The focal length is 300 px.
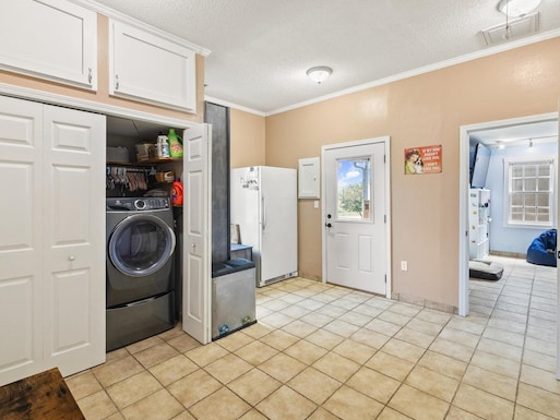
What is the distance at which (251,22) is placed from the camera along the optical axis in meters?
2.53

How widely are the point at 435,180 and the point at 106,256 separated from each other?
344 centimetres

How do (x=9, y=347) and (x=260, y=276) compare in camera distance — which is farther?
(x=260, y=276)

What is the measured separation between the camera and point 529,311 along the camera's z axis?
3.50 metres

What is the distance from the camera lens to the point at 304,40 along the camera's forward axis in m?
2.86

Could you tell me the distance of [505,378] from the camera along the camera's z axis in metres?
2.23

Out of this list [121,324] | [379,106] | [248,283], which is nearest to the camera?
[121,324]

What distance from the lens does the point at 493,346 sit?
2.69 meters

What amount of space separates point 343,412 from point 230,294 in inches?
54.7

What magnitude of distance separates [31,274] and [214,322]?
1.45 metres

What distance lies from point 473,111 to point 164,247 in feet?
11.3

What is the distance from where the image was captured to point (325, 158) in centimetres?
444

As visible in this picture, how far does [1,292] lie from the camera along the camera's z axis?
6.13 ft

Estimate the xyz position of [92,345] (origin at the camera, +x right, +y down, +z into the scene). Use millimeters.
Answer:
(-1432, 1028, 2249)

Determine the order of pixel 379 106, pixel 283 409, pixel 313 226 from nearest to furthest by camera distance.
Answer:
pixel 283 409 < pixel 379 106 < pixel 313 226

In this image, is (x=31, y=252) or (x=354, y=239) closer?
(x=31, y=252)

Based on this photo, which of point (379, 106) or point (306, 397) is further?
point (379, 106)

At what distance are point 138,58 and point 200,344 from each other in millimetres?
2527

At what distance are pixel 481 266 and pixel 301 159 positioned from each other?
3621mm

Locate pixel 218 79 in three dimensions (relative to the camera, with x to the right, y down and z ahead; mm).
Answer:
(-776, -1658, 3719)

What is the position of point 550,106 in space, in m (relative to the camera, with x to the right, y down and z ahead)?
(2.47, -0.95, 2.80)

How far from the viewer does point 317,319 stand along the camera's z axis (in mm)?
3239

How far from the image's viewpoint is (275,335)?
112 inches
